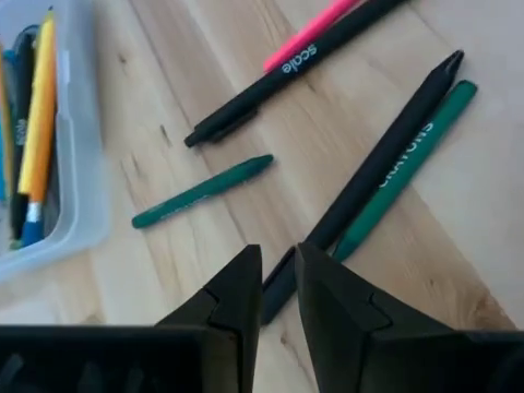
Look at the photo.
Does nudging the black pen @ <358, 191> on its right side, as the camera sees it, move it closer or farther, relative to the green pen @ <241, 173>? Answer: closer
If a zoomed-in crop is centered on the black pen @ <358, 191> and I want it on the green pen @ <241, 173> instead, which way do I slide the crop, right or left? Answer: left
